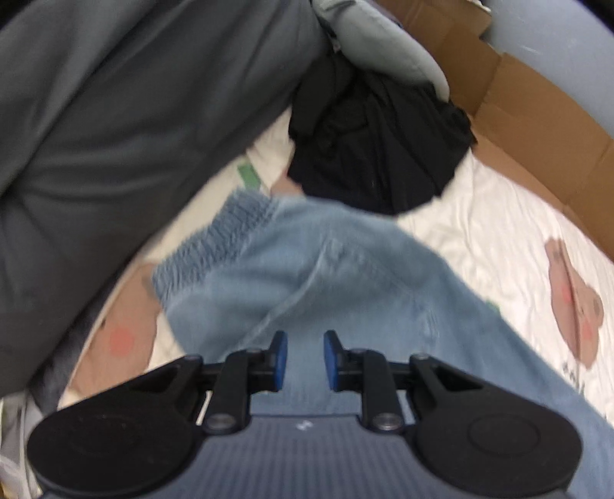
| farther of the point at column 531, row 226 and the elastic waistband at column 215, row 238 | The point at column 531, row 226. |
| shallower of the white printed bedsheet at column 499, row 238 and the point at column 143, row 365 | The point at column 143, row 365. |
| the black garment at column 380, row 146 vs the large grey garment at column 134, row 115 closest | The large grey garment. |
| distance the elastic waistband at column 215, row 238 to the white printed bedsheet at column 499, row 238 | 40.2cm. |
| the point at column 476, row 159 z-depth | 44.0cm. |
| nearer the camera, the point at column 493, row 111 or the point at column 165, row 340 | The point at column 165, row 340. |
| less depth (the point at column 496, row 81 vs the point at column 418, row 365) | The point at column 418, row 365. |
